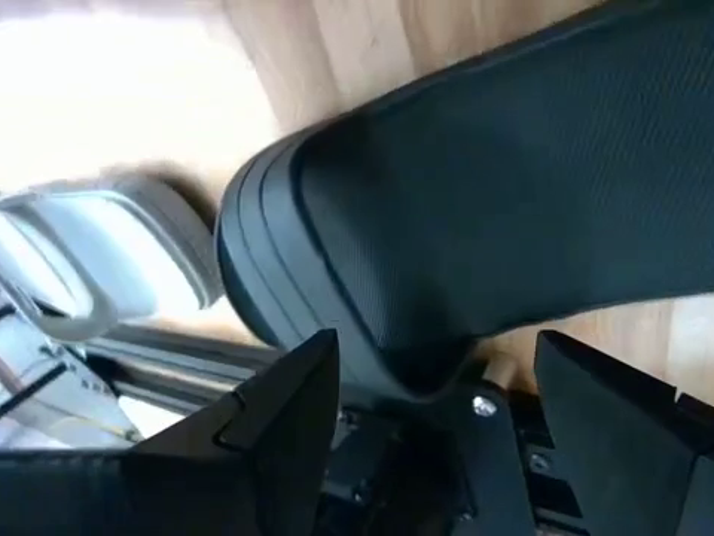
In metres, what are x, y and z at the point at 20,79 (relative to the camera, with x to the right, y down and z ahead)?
(-0.183, -0.103, 0.281)

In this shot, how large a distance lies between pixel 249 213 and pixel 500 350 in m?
0.113

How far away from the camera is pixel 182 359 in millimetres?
346

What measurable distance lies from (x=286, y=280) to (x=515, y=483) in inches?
5.29

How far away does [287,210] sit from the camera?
14.1 cm

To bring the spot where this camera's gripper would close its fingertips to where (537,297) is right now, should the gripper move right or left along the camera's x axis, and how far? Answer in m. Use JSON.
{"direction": "right", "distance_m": 0.034}

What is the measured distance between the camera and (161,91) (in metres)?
0.222

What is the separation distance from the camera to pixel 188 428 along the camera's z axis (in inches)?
2.55

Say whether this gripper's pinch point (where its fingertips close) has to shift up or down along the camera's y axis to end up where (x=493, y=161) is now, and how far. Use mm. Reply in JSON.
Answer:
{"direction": "up", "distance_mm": 49}

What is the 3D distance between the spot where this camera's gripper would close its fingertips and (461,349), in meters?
0.057

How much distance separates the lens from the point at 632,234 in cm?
11.8

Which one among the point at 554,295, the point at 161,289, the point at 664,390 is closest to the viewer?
the point at 664,390

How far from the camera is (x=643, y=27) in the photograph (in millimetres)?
95

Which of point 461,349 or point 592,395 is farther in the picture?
point 461,349

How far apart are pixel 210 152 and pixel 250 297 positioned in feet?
0.252

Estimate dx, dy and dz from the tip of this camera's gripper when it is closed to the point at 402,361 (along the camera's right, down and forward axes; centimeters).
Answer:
(-0.5, 1.1, 5.1)

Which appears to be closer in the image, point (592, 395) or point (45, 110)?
point (592, 395)

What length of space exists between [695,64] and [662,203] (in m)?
0.032

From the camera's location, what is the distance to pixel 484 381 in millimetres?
184

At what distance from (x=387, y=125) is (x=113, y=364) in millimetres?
402

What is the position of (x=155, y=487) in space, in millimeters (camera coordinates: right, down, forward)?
(-16, 17, 40)

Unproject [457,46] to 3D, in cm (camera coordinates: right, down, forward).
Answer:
(3.0, -6.5, 14.1)

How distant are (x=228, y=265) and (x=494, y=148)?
0.117m

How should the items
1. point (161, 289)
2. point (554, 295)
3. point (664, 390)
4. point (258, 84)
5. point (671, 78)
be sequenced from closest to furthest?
point (664, 390) < point (671, 78) < point (554, 295) < point (258, 84) < point (161, 289)

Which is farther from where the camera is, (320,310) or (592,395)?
(320,310)

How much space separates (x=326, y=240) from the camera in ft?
0.495

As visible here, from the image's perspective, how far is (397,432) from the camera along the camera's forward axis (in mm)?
211
